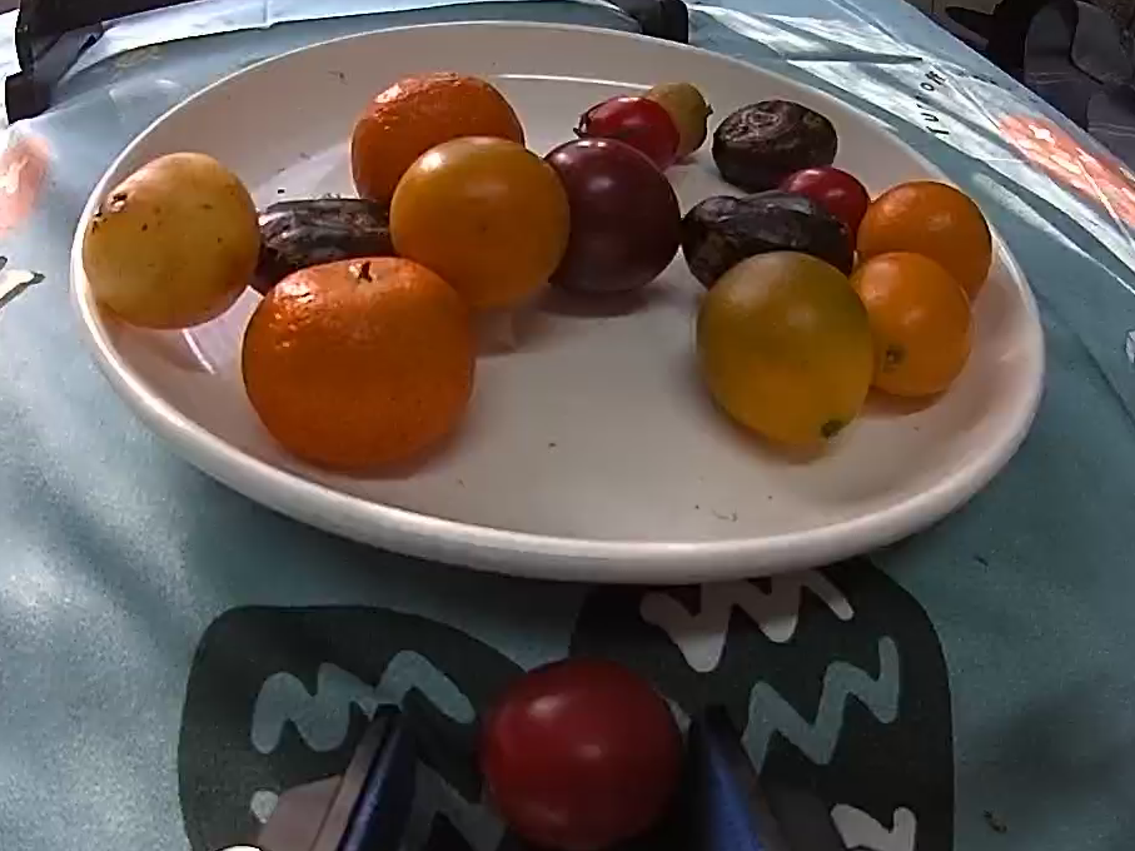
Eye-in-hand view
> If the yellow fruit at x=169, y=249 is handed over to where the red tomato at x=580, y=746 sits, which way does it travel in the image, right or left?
Right
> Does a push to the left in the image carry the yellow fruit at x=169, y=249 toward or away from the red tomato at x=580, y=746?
Away from
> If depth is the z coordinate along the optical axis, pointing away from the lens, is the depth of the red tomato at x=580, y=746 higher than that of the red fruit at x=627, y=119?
No
